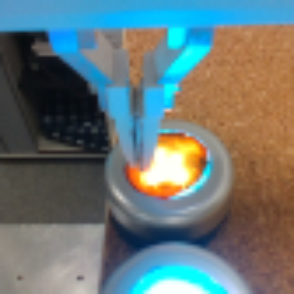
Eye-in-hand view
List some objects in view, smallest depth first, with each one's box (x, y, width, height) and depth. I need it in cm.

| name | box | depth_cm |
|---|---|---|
| round silver puck light | [102, 245, 150, 49] | 15.3 |
| round silver puck light | [105, 119, 129, 123] | 17.6 |

